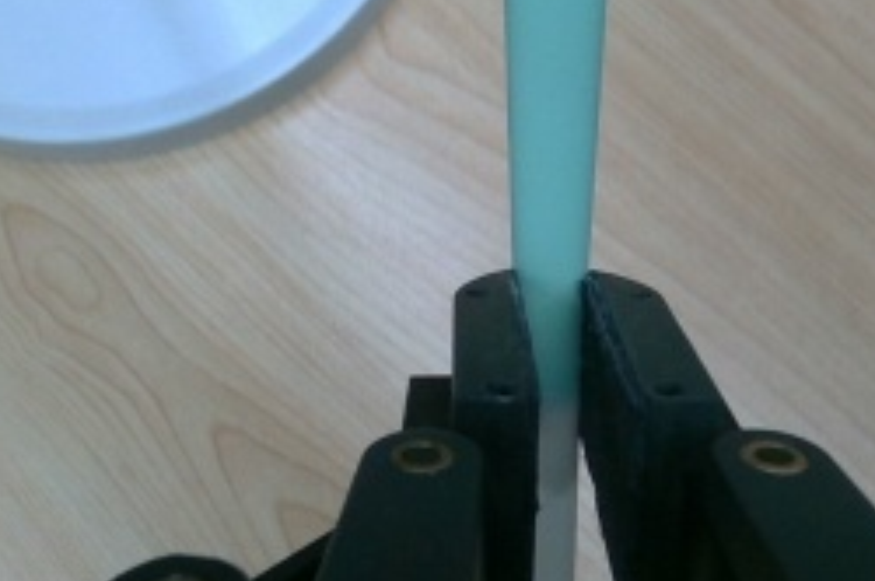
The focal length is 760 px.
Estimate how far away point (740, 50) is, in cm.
24.5
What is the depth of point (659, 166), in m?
0.23
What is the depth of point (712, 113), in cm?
23.8
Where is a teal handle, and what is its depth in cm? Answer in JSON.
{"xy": [551, 120], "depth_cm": 8.7}
